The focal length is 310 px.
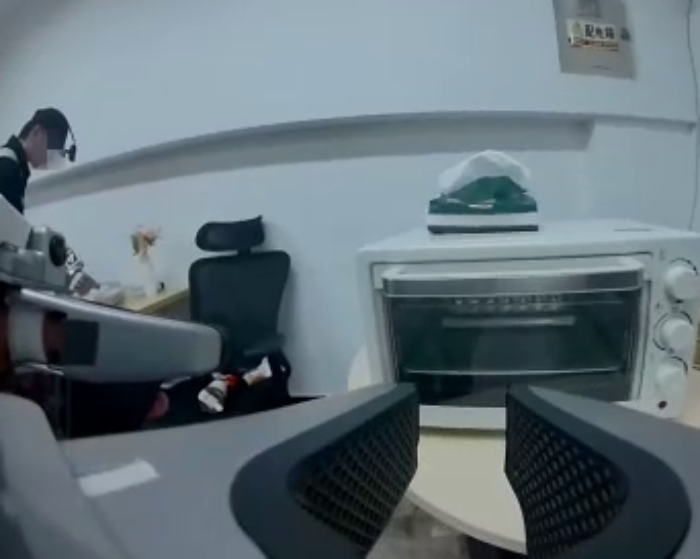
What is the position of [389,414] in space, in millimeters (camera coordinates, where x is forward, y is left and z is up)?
(90, -10, -40)

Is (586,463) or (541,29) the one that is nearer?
(586,463)

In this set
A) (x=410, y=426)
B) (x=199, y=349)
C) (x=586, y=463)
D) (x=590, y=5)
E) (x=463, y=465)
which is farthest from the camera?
(x=590, y=5)

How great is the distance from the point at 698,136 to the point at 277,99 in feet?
7.064

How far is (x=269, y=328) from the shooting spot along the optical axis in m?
1.452

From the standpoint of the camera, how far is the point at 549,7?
891mm

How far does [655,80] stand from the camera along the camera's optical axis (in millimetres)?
813

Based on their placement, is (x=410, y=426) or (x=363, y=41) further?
(x=363, y=41)

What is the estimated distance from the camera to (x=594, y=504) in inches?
2.02

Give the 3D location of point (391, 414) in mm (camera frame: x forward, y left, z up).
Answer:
(91, -11, -41)

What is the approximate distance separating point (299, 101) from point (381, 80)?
0.370 metres

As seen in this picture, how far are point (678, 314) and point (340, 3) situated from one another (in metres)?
1.648

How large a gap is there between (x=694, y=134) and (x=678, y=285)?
167.5 cm

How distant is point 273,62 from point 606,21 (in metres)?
1.651

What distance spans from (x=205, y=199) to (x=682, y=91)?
100.85 inches

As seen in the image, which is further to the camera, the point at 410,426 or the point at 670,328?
the point at 670,328

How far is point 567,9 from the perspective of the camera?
88.1 centimetres

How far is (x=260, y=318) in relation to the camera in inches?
57.80

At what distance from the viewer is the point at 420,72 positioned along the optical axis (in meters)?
1.121

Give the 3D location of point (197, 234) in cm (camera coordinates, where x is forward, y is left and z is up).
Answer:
(153.4, 74.5, 19.8)

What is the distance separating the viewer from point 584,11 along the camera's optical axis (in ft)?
2.808

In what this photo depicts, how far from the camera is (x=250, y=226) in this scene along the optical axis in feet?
5.008

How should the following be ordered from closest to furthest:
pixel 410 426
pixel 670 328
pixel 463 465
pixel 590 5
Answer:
1. pixel 410 426
2. pixel 670 328
3. pixel 463 465
4. pixel 590 5
